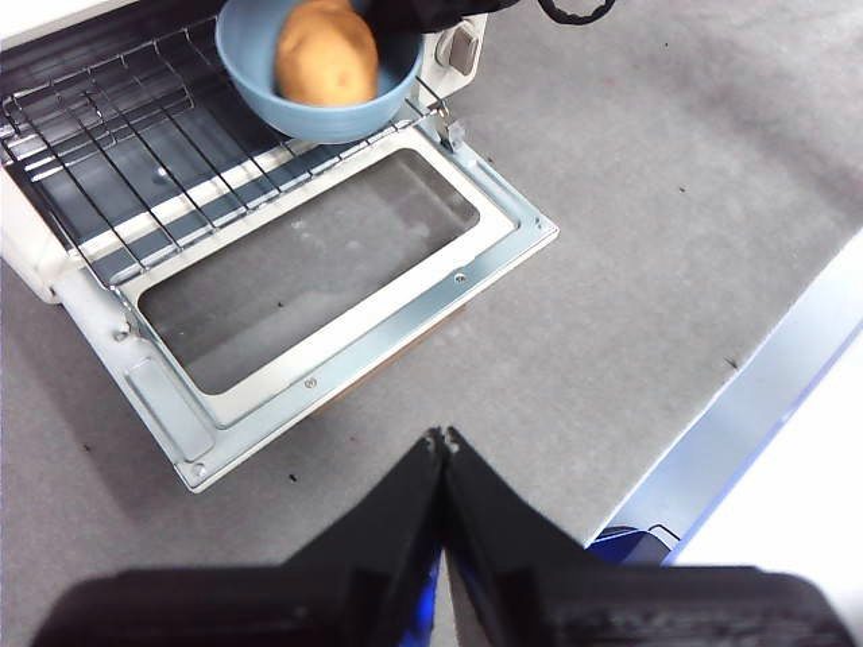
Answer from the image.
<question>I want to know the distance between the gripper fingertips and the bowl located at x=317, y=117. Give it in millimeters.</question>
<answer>Distance is 272 millimeters.</answer>
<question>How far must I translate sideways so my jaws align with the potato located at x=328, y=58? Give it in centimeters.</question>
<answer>Estimate: 6.5 centimeters left.</answer>
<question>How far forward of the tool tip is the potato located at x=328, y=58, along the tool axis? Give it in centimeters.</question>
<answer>Close to 27.1 centimeters.</answer>
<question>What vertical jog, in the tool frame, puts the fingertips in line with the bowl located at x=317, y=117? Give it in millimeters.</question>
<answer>It's 59 millimeters up in the gripper's frame.</answer>
